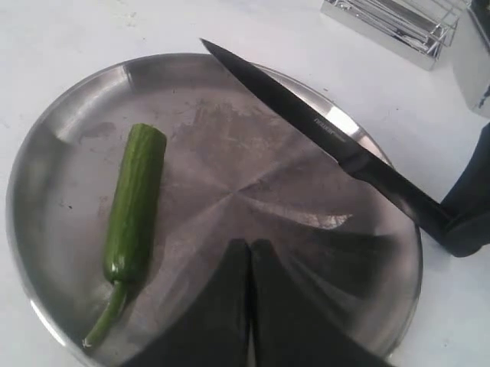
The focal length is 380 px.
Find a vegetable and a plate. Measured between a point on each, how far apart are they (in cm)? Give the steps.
Vegetable: at (134, 202), depth ≈ 20.9 cm
Plate: at (46, 153), depth ≈ 22.6 cm
Gap across the image ≈ 6.3 cm
Depth gap = 22.6 - 20.9 = 1.7 cm
Total distance = √(gap across the image² + depth gap²) = √(6.3² + 1.7²) = 6.5 cm
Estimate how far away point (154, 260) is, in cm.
20.7
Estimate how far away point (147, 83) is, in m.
0.287
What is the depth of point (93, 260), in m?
0.197
